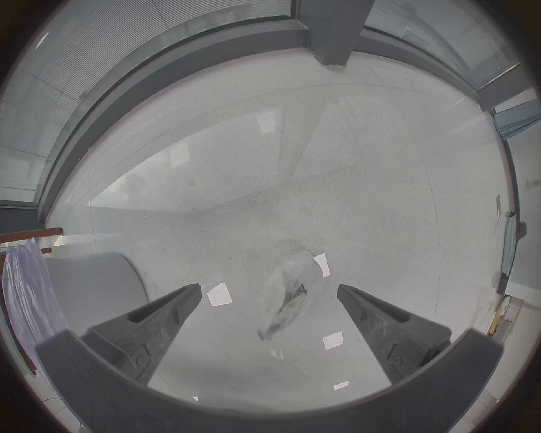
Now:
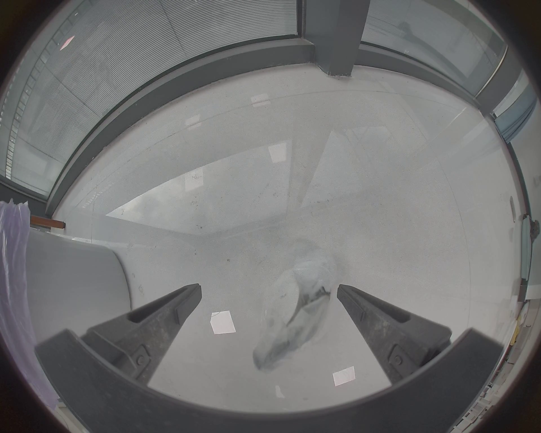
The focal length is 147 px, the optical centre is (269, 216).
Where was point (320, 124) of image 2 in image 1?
[307, 116]
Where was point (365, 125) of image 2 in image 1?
[353, 117]
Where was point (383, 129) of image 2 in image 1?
[372, 122]
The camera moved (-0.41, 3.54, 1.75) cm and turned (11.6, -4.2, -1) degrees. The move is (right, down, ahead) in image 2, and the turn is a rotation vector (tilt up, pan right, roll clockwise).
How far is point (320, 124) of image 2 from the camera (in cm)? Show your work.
Match in image 1: (307, 116)
Lens distortion: too large to triangulate
Depth by eye ≈ 20.8 cm
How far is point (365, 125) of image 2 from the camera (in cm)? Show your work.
Match in image 1: (353, 117)
Lens distortion: too large to triangulate
Depth by eye ≈ 20.3 cm
